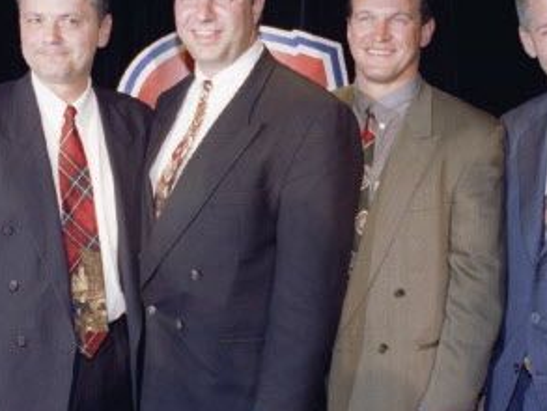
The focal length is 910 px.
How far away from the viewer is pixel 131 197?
2105mm

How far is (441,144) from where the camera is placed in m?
2.16

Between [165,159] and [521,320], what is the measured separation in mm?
921

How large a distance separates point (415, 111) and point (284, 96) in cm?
40

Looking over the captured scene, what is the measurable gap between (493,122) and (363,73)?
343 millimetres

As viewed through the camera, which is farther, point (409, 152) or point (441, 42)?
point (441, 42)

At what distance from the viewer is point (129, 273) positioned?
80.4 inches

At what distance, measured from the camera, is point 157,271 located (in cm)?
197

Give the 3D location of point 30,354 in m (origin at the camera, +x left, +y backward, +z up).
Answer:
(0.54, -1.98, -0.33)

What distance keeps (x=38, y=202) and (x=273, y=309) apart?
0.57m

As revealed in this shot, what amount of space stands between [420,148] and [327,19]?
3.60 ft

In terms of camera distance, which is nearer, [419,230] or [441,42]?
[419,230]

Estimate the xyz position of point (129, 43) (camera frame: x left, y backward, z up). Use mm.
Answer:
(497, -3102, 558)

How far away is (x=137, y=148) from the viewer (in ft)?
7.12

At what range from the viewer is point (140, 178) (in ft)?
7.01

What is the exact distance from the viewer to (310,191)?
1.88 meters

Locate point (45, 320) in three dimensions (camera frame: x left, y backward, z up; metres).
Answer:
(0.51, -1.98, -0.26)

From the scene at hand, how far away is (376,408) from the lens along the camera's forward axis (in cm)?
215

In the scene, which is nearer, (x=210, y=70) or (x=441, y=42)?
(x=210, y=70)

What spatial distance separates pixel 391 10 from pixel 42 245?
1050mm

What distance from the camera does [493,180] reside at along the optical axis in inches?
85.7
